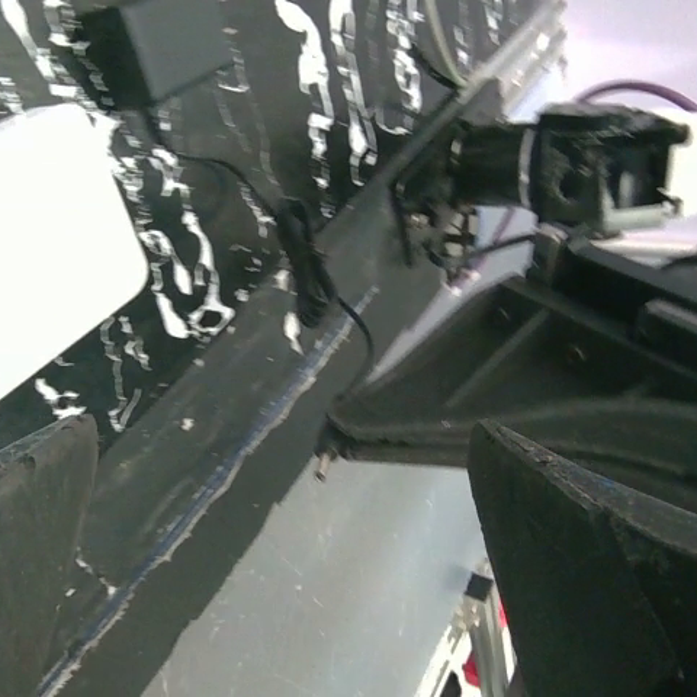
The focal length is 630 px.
What's the remaining forward stroke to the small black adapter at column 157, row 44?
roughly 15cm
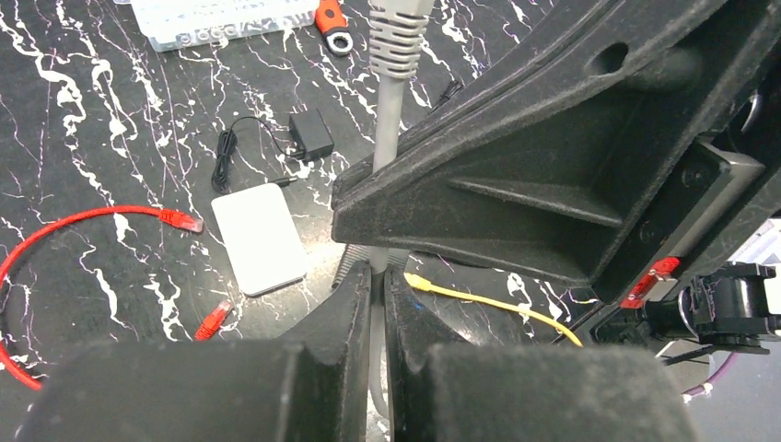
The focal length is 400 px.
What's the remaining forward stroke to the red connector at column 210, row 326?
roughly 9cm
